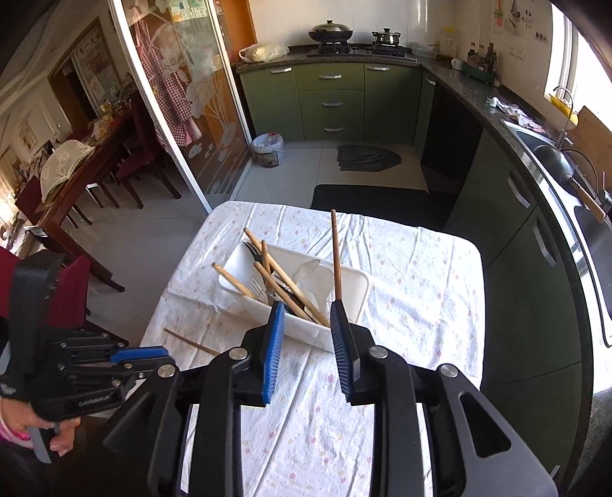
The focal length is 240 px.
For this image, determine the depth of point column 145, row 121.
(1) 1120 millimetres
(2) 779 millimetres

(1) 1120 millimetres

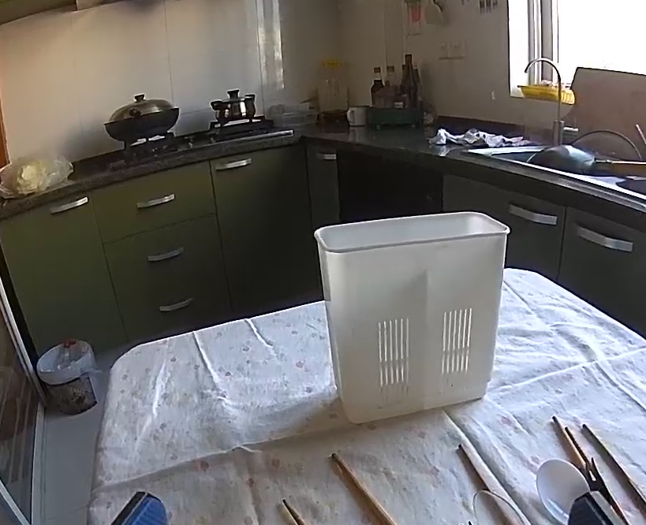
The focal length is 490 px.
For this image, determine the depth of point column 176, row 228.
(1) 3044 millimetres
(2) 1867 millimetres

(2) 1867 millimetres

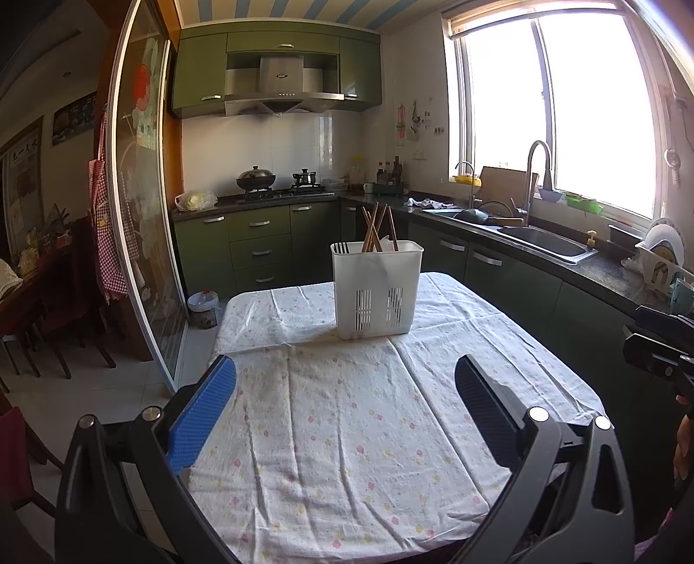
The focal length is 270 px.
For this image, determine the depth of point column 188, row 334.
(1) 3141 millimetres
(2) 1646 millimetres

(2) 1646 millimetres

